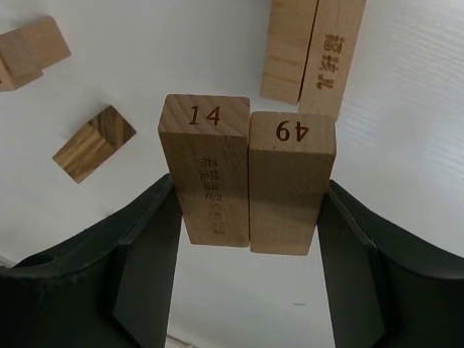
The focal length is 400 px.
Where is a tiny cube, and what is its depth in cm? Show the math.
Position in the image: (107, 132)
Endpoints: (80, 129), (106, 158)
Size in the image = sqrt((106 - 80)**2 + (158 - 129)**2) = 39 px
True size ~ 2.8 cm
Depth = focal length * true size / size in the image = 400 * 2.8 / 39 = 28.7 cm
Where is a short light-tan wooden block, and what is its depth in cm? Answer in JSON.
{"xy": [201, 127], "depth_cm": 11.1}
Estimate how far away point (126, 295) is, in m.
0.082
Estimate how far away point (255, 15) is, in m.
0.241
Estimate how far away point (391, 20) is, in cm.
22.0
